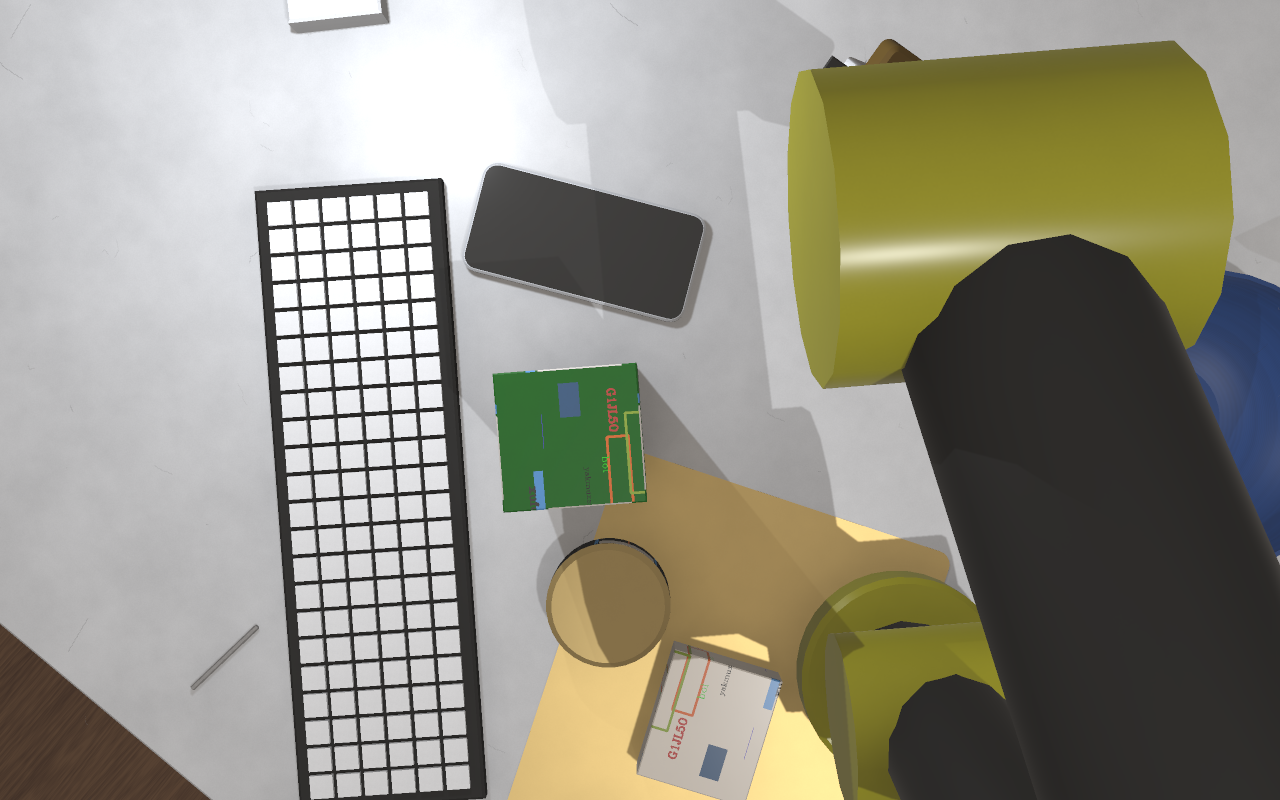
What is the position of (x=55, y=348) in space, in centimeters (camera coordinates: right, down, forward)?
(-41.3, -3.6, 81.3)

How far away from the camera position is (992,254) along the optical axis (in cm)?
34.2

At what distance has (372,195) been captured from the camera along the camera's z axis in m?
0.795

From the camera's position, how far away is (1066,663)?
30.2 centimetres

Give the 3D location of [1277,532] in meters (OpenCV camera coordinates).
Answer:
(0.423, 0.088, 0.764)

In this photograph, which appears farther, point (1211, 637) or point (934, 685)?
point (934, 685)

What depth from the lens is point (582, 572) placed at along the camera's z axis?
2.558ft

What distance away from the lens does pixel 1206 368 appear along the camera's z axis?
80.7cm

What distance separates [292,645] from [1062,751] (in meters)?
0.618

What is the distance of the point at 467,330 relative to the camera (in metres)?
0.813

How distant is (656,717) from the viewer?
2.586 feet

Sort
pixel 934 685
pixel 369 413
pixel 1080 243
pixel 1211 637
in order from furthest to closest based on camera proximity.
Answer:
pixel 369 413, pixel 934 685, pixel 1080 243, pixel 1211 637

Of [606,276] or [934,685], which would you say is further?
[606,276]

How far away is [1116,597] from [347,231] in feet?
2.026

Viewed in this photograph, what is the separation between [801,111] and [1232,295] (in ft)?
1.675

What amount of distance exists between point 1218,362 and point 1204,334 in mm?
24

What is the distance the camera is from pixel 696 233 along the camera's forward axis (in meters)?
0.804
